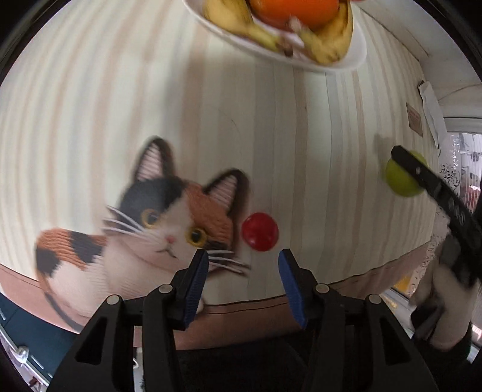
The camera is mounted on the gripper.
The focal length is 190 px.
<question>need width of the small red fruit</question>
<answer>around 3.3 cm</answer>
